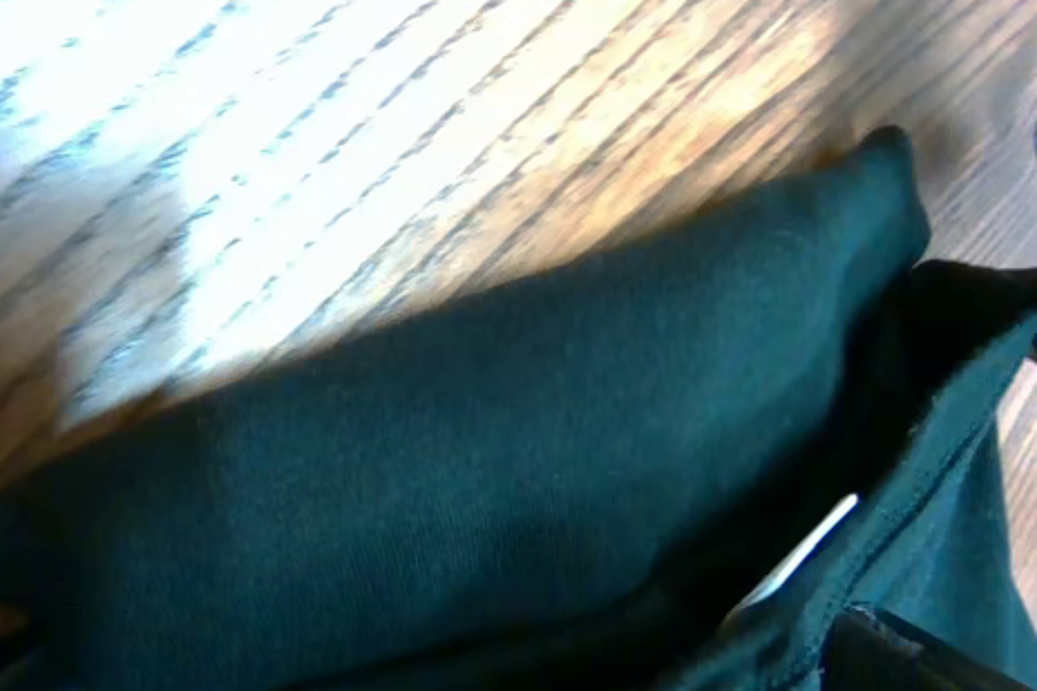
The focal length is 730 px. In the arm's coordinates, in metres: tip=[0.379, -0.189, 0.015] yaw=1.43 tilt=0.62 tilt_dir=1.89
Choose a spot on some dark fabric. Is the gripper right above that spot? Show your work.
Dark fabric: pixel (401, 562)
Where the gripper would land: (426, 583)
Error right in the picture ~ -0.005 m
Error up in the picture ~ 0.004 m
Picture right, in the arm's axes = (cos(yaw), sin(yaw)) = (cos(1.43), sin(1.43)) = (0.140, 0.990)
Picture up, in the arm's axes = (-sin(yaw), cos(yaw)) = (-0.990, 0.140)
Move = error right * picture right + error up * picture up = -0.005 * (0.140, 0.990) + 0.004 * (-0.990, 0.140) = (-0.005, -0.004) m
Goal = tip + move = (0.379, -0.189) + (-0.005, -0.004) = (0.374, -0.193) m
Distance to move = sqrt((-0.005)**2 + (-0.004)**2) = 0.006 m
Lined up (within 0.02 m)? 0.006 < 0.02, so yes
